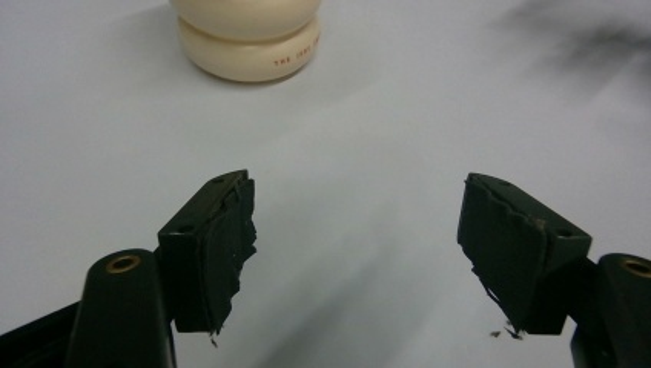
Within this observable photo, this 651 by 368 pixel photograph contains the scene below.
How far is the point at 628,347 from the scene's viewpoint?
0.052 meters

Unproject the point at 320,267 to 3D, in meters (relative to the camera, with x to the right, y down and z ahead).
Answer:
(-0.003, 0.043, 0.171)

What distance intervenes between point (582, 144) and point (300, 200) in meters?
0.210

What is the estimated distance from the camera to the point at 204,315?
0.072 metres

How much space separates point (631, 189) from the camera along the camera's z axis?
0.221 metres

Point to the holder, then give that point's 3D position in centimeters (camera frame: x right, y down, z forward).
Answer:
(244, 46), at (-5.1, -8.7, 21.1)

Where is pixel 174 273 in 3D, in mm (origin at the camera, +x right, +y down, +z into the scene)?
(-32, 19, 70)

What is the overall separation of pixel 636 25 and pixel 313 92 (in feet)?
1.166

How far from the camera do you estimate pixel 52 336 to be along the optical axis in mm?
60

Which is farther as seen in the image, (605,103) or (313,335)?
(605,103)

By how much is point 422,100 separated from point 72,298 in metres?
0.241

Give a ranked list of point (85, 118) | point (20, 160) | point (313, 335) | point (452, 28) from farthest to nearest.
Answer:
point (452, 28) → point (85, 118) → point (20, 160) → point (313, 335)

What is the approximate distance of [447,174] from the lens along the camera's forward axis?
0.213 m

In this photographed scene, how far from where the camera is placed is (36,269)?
15.7 cm

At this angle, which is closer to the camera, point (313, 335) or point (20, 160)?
point (313, 335)

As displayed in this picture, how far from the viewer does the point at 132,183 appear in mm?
187

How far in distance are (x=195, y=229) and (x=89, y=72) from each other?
0.229 metres

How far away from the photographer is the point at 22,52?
23.5cm
